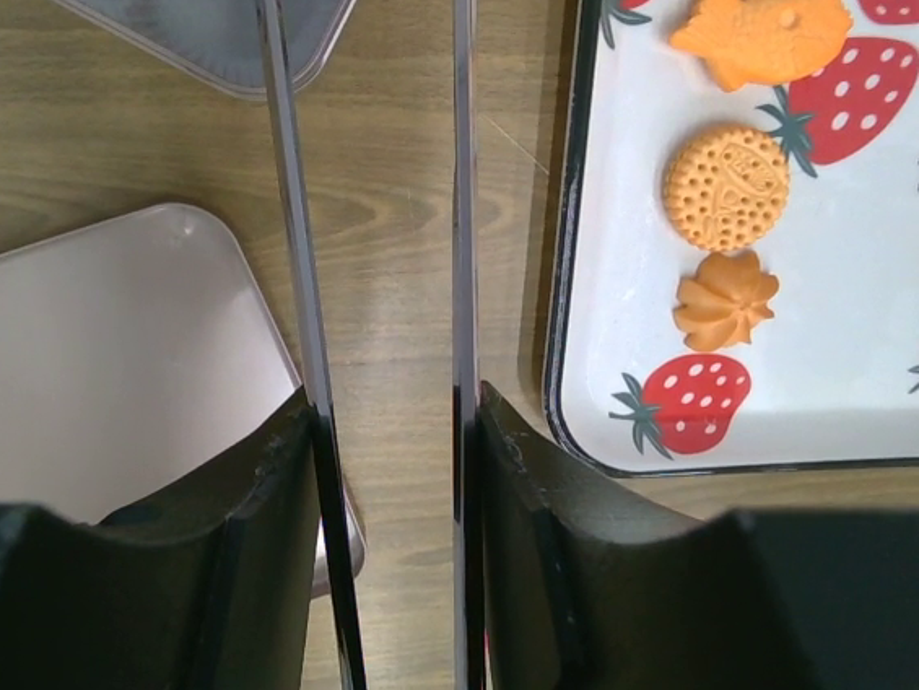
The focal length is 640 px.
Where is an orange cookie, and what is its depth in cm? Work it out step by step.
Pixel: (726, 192)
Endpoints: (725, 126), (725, 251)
Apparent span = 251 - 126 = 125 px
Actual span ≈ 4.8 cm
Depth = focal length × actual span / apparent span = 640 × 4.8 / 125 = 24.6 cm
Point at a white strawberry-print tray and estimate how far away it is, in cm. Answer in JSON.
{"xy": [815, 393], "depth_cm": 29.1}
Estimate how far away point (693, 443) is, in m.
0.283
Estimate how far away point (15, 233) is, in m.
0.232
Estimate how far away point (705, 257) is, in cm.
26.1
